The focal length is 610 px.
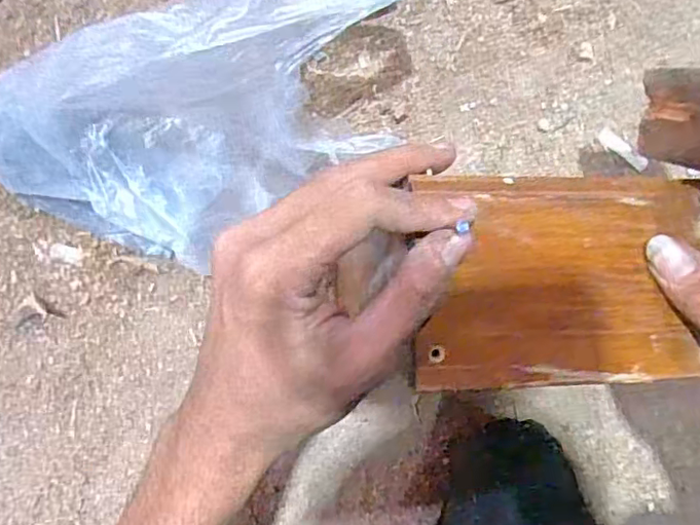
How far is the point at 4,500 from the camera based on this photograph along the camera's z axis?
0.376 metres

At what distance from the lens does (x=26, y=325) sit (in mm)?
372

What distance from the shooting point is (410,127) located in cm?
40.7

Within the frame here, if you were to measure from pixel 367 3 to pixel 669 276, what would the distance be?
18.4 cm

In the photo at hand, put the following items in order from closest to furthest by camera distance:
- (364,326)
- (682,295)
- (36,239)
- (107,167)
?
(364,326), (682,295), (107,167), (36,239)

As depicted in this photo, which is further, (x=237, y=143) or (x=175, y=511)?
(x=237, y=143)

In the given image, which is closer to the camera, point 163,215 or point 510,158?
point 163,215

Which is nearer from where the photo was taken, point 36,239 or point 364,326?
point 364,326

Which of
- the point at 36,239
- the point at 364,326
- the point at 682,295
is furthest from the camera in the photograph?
the point at 36,239

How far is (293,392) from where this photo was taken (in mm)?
216

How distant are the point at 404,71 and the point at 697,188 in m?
0.204

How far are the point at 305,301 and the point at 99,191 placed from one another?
17.8 centimetres

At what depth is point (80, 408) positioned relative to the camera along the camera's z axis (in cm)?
37.9

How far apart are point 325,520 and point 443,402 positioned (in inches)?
4.29

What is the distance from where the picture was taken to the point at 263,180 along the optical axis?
353 millimetres

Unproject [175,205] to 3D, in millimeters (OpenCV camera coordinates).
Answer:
(-97, -31, 331)

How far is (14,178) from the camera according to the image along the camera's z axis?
345 millimetres

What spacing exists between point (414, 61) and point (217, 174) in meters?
0.161

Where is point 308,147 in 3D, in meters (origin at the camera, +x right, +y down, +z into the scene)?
(-0.024, -0.067, 0.347)

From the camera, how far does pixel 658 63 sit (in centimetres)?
43.2

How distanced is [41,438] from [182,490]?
0.665ft

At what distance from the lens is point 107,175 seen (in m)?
0.321

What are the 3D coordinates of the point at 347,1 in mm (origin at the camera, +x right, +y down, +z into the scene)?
(-1, -126, 288)
